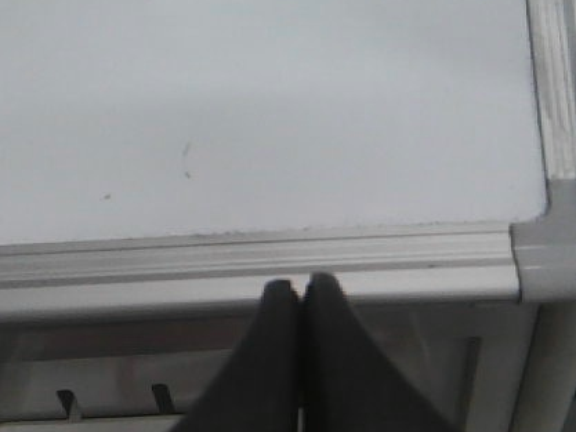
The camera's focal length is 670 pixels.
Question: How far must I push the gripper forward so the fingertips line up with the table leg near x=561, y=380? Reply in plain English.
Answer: That'd be 105 millimetres.

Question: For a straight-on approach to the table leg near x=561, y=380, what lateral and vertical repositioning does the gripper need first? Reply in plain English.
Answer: Shift it 96 millimetres right and 99 millimetres down.

